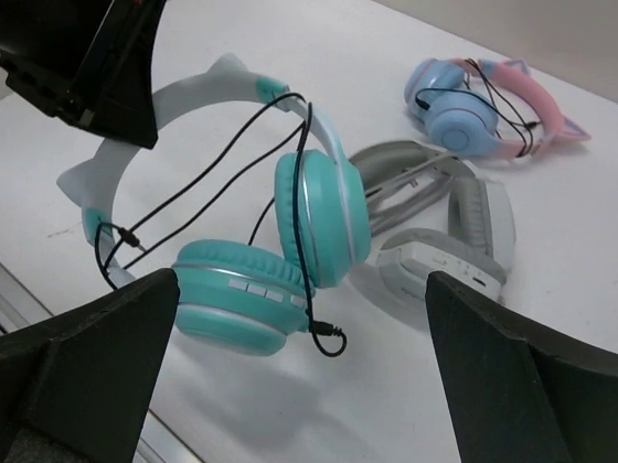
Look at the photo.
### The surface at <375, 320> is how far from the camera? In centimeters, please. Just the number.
44.6

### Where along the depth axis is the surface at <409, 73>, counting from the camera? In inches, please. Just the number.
25.6

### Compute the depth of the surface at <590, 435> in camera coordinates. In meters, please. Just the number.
0.060

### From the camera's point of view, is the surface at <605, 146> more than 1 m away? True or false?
False

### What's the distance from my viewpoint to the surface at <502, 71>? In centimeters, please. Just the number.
61.3

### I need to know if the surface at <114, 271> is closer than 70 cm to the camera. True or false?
True

